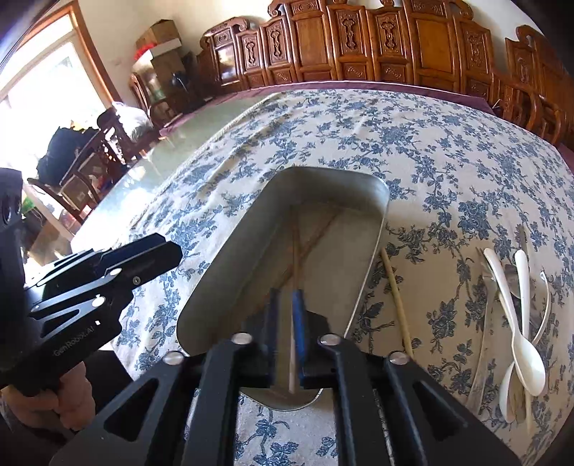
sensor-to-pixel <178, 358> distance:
2.5 inches
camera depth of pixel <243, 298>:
8.4 inches
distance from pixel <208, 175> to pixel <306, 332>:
14.8 inches
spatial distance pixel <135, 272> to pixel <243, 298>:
4.9 inches
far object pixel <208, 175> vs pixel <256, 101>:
Pixel <256, 101>
